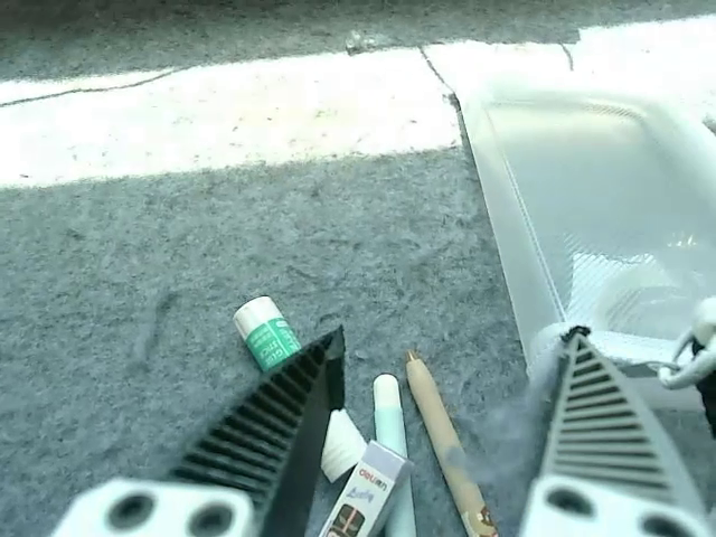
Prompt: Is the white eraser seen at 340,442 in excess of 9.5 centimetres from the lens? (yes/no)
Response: yes

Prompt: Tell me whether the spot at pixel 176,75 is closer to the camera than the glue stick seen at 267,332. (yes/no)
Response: no

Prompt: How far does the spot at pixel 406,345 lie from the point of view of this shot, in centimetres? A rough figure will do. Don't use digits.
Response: twenty-three centimetres

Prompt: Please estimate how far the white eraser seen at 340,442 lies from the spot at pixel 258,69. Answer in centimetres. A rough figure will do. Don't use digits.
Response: twenty-four centimetres

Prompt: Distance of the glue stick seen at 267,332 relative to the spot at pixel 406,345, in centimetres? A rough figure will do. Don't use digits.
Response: six centimetres

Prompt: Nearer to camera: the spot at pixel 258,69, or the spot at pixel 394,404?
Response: the spot at pixel 394,404

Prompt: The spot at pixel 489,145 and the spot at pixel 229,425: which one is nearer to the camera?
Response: the spot at pixel 229,425

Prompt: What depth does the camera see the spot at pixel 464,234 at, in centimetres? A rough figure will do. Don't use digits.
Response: twenty-seven centimetres

